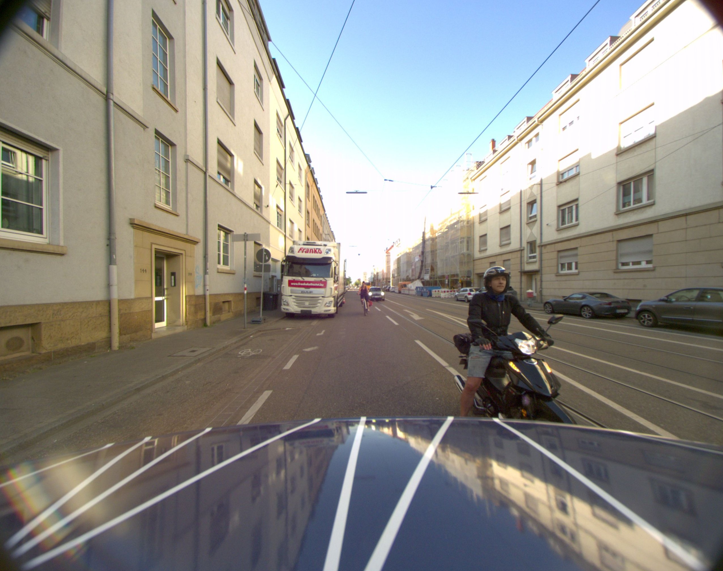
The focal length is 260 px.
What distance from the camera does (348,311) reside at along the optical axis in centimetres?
1656

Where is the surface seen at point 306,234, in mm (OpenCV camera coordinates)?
(-6188, -5777, 29396)

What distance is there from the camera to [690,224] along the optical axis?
11120mm

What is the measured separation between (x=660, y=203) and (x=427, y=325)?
1307 centimetres

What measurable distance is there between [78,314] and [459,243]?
31.7 m

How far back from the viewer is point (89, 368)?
194 inches

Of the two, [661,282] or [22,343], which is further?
[661,282]

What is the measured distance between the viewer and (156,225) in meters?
7.06

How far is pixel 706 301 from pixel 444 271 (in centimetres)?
2837

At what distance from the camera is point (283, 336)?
8.51m

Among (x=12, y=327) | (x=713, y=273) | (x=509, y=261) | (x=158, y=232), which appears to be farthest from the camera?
(x=509, y=261)

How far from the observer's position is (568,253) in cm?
1767

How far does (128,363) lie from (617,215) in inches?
850

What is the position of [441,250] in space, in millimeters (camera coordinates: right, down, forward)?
(11537, -4923, 36932)

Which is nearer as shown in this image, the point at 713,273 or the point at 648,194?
the point at 713,273

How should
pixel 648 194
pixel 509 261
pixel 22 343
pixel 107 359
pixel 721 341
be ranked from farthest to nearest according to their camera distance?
1. pixel 509 261
2. pixel 648 194
3. pixel 721 341
4. pixel 107 359
5. pixel 22 343

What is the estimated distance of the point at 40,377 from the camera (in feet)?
14.2

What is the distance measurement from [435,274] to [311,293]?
3753 centimetres

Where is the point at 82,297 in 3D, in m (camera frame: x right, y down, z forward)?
(-5.44, 0.23, 5.07)

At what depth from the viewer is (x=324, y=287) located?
11.5 m

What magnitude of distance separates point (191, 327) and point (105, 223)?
3991 millimetres

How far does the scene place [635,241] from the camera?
13.5 metres
